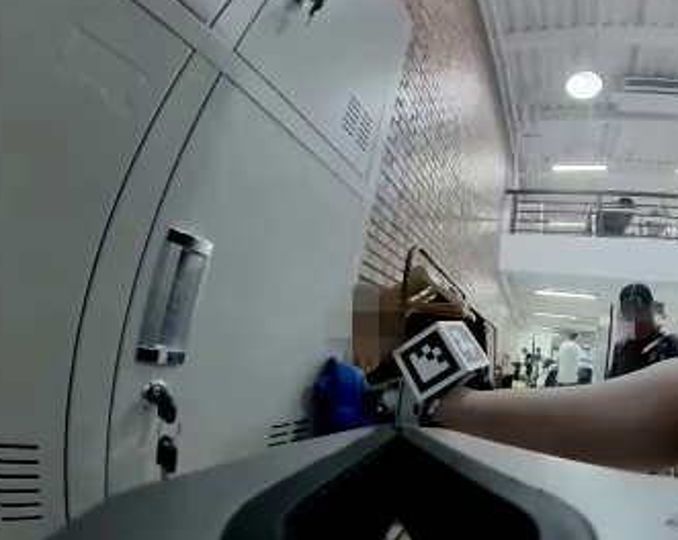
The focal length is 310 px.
Question: So is the cloth @ (x=341, y=395) further from the camera than 0.6 m, would you say? Yes or no?
Answer: No

Question: What's the z-distance of the point at (x=502, y=84) from the camera, in m?
Answer: About 3.58 m

Question: Depth reading at the point at (x=627, y=271), in m?
Answer: About 3.21 m

Question: Is the point at (x=216, y=121) farther from the camera than the point at (x=304, y=60), or is it the other way around?
Answer: The point at (x=304, y=60)

Question: Guess how far the point at (x=629, y=103) is from the lens. Give it in m.
Answer: About 3.08 m

